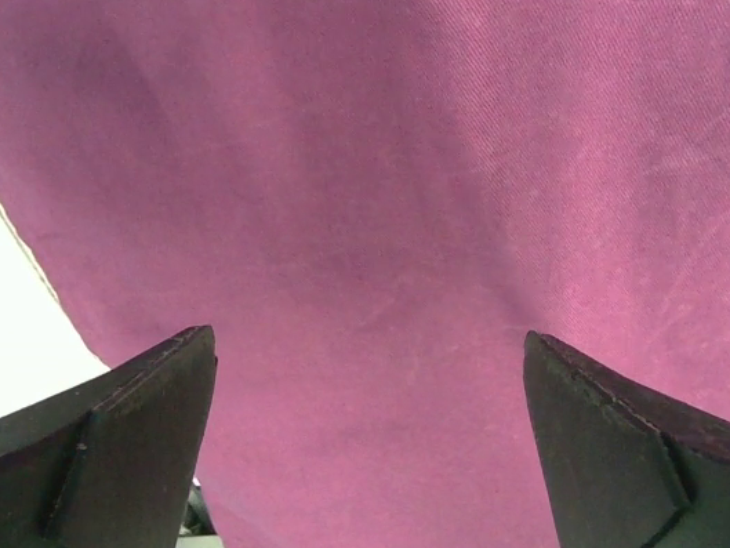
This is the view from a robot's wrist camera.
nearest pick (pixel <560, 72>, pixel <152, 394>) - pixel <152, 394>
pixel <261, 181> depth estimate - 172 mm
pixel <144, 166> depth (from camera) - 174 mm
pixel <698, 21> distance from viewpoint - 134 mm
